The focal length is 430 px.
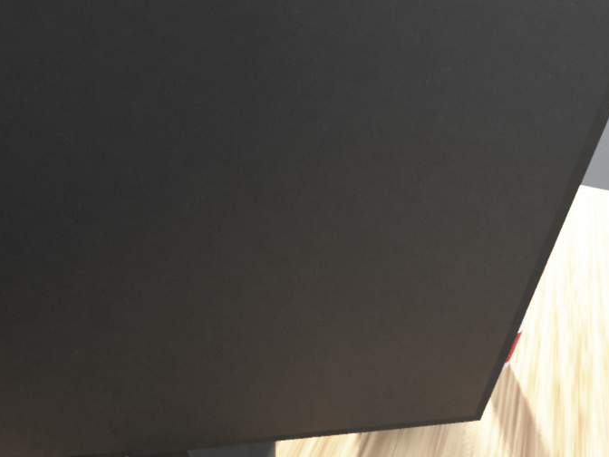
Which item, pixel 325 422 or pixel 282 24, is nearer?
pixel 282 24

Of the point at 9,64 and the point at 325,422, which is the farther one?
the point at 325,422

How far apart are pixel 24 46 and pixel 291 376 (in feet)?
0.899

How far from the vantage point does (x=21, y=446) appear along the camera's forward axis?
14.11 inches

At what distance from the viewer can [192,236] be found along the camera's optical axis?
25.1 centimetres

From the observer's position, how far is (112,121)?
20.7cm

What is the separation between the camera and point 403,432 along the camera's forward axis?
1.609ft

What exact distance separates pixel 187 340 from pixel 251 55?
200 mm

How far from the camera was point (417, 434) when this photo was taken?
0.488m

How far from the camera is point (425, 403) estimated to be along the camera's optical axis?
38.3 centimetres

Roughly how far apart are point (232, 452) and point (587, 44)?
0.471 metres

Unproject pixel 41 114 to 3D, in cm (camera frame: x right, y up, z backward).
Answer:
(-12.5, 5.4, -20.2)

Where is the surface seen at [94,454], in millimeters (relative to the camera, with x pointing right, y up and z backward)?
(-186, -201, -378)

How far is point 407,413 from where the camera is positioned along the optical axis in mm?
388

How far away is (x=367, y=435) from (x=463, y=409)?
0.138m

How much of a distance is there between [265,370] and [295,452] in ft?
0.648

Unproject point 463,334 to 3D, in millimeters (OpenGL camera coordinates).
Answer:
(123, -82, -330)

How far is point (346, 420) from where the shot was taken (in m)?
0.385

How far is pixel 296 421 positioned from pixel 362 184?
24.1cm

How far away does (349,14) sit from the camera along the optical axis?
19.0 cm
